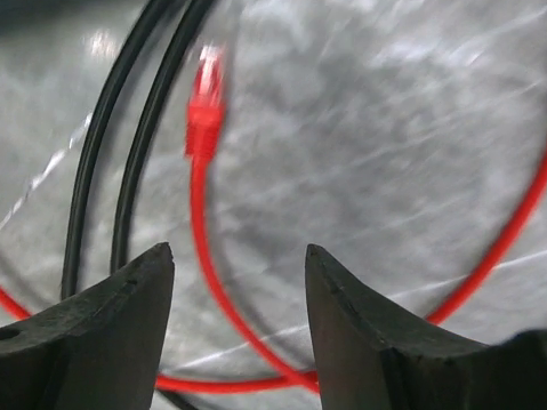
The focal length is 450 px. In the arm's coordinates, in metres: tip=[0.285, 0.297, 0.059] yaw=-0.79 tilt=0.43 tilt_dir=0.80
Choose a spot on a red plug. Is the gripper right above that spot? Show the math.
Red plug: pixel (207, 104)
Spot straight below the gripper: (241, 198)
Error right in the picture ≈ -0.012 m
Error up in the picture ≈ 0.042 m
Picture right, in the arm's axes = (cos(yaw), sin(yaw)) = (cos(-0.79), sin(-0.79)) = (0.704, -0.710)
Picture up, in the arm's axes = (-sin(yaw), cos(yaw)) = (0.710, 0.704)
Move = error right · picture right + error up · picture up = -0.012 · (0.704, -0.710) + 0.042 · (0.710, 0.704) = (0.021, 0.038) m
New position = tip + move = (0.285, 0.297) + (0.021, 0.038) = (0.306, 0.335) m
Length of the move = √(0.021² + 0.038²) = 0.043 m
Lined up (within 0.02 m)? 0.043 ≥ 0.02, so no
